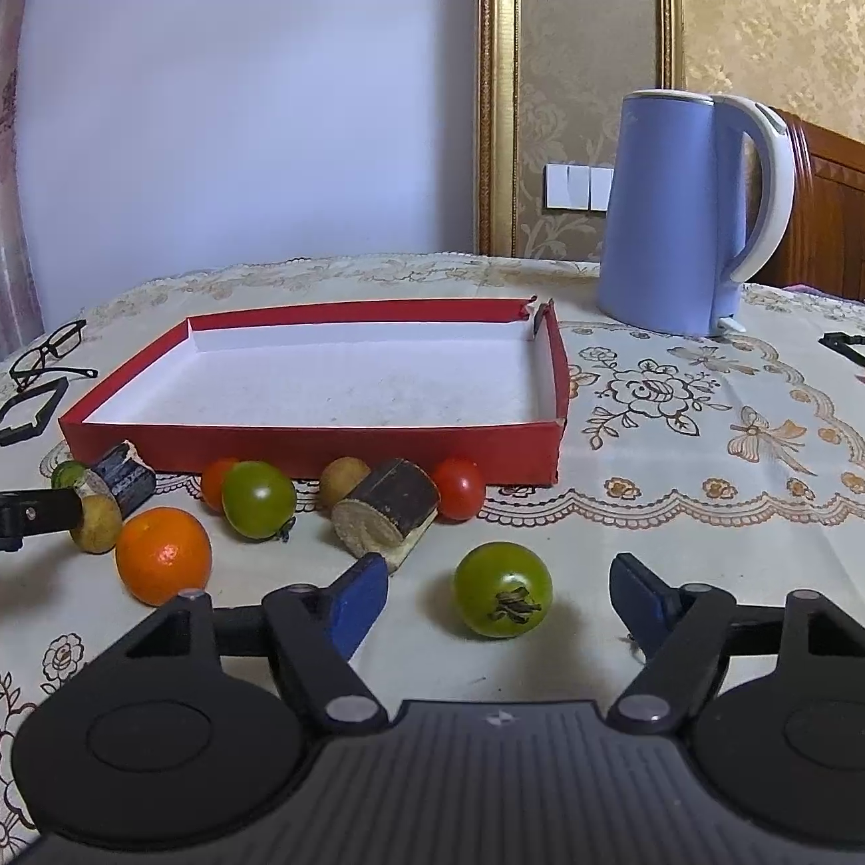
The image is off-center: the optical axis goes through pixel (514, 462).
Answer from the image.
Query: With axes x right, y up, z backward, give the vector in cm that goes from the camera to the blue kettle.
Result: [15.1, 19.6, -37.3]
